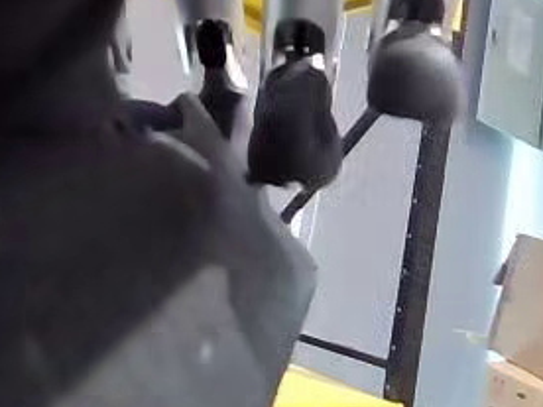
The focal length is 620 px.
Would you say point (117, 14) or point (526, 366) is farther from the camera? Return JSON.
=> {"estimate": "point (526, 366)"}
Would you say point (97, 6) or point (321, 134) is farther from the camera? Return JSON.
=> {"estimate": "point (321, 134)"}
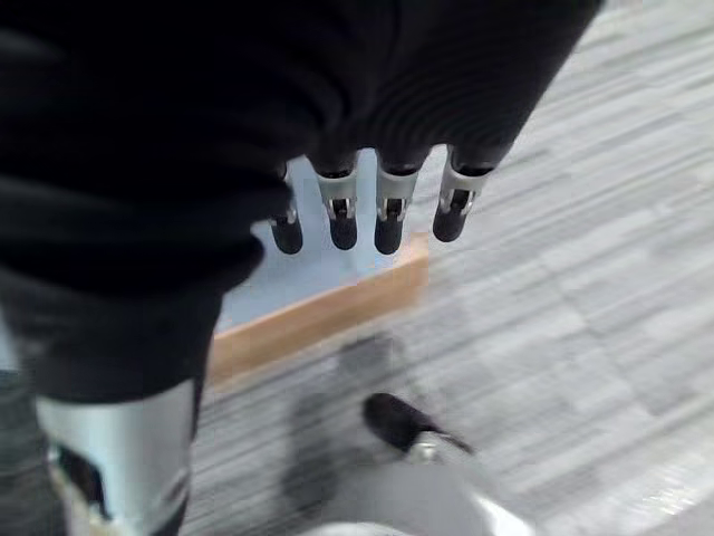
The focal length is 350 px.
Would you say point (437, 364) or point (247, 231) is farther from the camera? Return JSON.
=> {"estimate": "point (437, 364)"}
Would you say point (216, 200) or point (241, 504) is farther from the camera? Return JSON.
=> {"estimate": "point (241, 504)"}
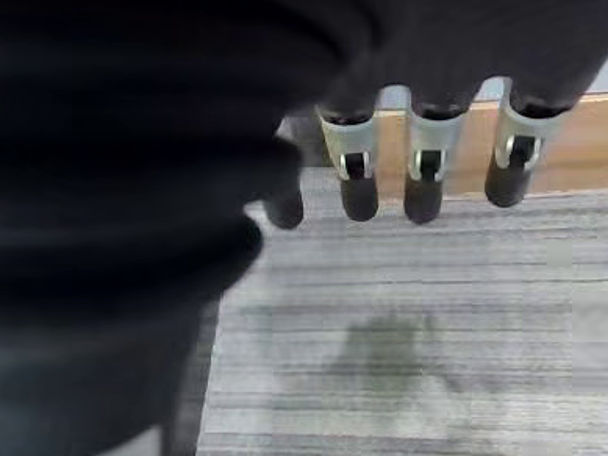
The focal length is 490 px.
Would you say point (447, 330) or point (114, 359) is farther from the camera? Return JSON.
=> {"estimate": "point (447, 330)"}
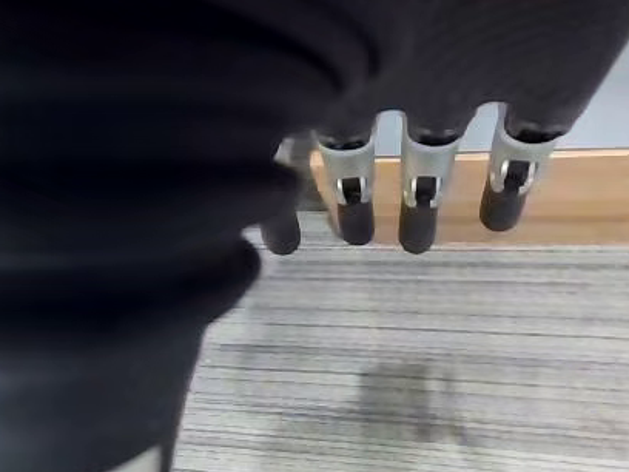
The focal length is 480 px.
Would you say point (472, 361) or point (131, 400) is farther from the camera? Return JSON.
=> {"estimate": "point (472, 361)"}
